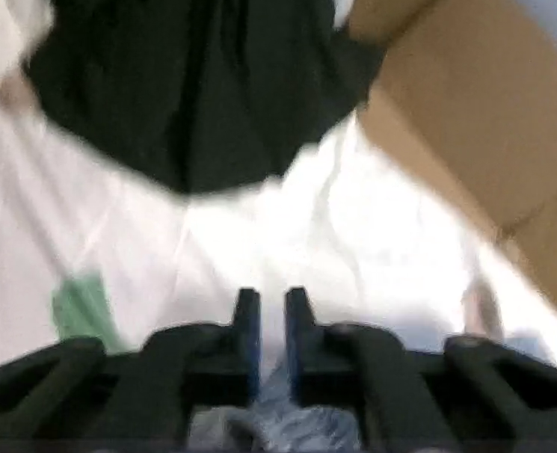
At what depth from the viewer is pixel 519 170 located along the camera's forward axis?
0.66 m

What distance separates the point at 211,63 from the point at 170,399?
335mm

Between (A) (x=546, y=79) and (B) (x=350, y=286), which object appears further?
(A) (x=546, y=79)

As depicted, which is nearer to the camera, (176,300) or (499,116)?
(176,300)

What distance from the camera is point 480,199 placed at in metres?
0.70

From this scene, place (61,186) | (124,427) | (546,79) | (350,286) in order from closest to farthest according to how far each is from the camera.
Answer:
(124,427), (61,186), (350,286), (546,79)

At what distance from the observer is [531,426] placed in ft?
0.22

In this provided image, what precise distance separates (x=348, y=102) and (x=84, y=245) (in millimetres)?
244

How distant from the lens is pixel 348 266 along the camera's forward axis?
1.450 ft

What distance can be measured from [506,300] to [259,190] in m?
0.32

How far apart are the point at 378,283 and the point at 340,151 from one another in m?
0.12

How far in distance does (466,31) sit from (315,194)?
0.32 m

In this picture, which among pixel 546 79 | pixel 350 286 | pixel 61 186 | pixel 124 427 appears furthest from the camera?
pixel 546 79

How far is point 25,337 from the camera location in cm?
26.6

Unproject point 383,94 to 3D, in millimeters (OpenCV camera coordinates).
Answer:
(136, -168, 692)

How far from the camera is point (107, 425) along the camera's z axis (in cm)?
6.8

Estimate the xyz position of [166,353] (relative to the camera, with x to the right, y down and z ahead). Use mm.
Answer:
(-19, 22, 91)

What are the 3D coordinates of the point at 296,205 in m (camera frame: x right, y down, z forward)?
(0.014, -0.017, 0.437)

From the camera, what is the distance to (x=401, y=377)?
8.3 centimetres

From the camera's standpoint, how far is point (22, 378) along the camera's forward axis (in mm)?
83

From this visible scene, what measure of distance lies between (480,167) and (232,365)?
651 mm

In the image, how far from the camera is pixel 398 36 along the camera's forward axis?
0.66m

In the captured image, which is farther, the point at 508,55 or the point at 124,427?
the point at 508,55
